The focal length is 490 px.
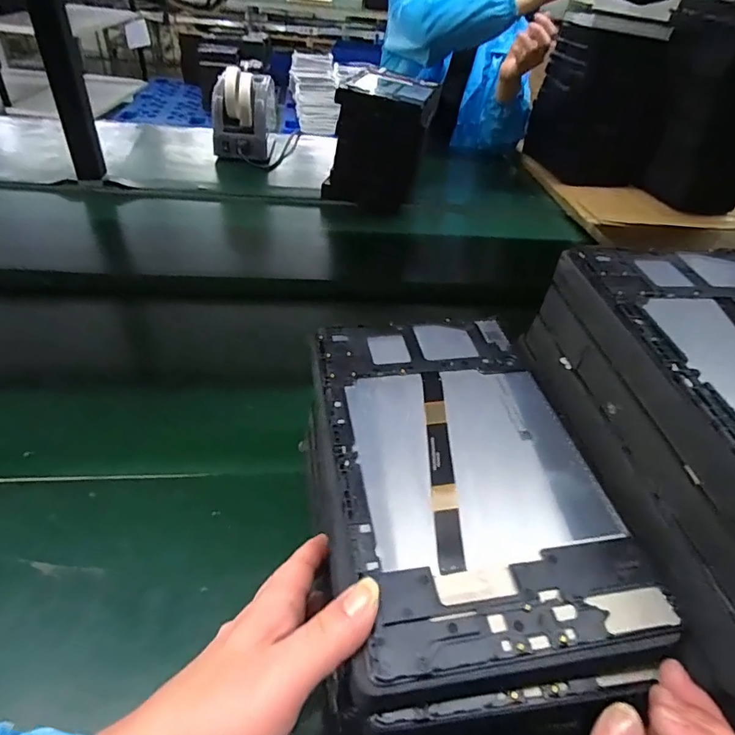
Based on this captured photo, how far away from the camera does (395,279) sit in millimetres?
1029

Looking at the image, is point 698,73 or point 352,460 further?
point 698,73

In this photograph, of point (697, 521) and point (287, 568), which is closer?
point (697, 521)

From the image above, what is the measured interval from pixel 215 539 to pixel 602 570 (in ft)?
0.96

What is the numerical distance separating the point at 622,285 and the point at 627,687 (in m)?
0.21

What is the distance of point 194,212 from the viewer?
107.2 cm

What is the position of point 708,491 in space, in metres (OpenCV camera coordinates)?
(0.152, 0.055, 0.219)

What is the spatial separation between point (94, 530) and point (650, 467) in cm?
40.9

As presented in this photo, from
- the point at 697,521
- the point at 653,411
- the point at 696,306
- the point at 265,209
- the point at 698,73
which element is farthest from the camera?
the point at 265,209

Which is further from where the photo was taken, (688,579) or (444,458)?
(444,458)

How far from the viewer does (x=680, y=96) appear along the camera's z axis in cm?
95.5

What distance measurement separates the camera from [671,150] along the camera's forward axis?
1.00 metres

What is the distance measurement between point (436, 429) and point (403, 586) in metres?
0.10

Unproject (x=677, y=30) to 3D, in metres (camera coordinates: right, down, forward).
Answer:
(0.576, -0.626, 0.914)

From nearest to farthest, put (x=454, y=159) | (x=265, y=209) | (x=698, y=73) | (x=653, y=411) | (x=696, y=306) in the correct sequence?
(x=653, y=411), (x=696, y=306), (x=698, y=73), (x=265, y=209), (x=454, y=159)

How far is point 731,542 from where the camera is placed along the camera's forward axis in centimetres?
21.0

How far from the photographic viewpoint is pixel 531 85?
1265 millimetres

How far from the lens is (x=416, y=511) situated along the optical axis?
0.26 metres

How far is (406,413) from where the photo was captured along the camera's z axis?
316 millimetres

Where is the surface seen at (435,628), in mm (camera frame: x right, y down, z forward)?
(30, 115, 217)

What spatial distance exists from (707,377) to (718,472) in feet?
0.16

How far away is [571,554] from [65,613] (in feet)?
1.17

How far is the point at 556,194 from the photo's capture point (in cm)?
101.7
